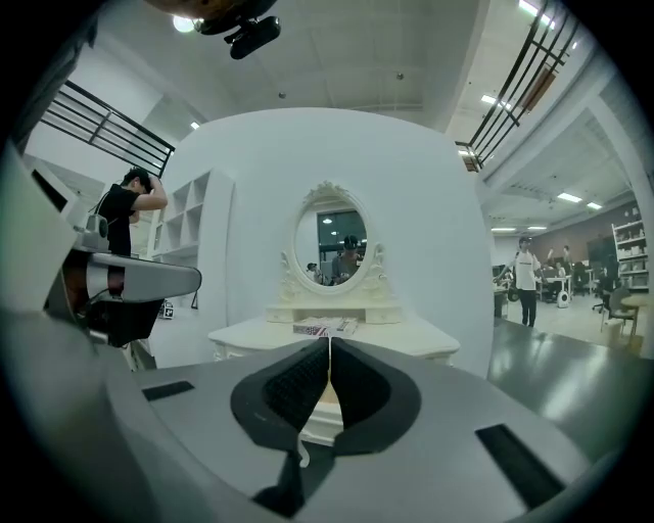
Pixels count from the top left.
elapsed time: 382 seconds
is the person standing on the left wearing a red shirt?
no, the shirt is black
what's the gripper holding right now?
it doesn't seem to be holding anything.
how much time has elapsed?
382 seconds
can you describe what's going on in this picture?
it's a wide fisheye view of a bright indoor space, with a white dressing table and an ornate oval mirror in front of a curved white wall. a person in a black top stands on the left with an arm raised to their head, and someone in a light top stands off to the right in an open work area. dark gripper jaws stick into view at the bottom.
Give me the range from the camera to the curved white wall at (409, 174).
87.2 cm
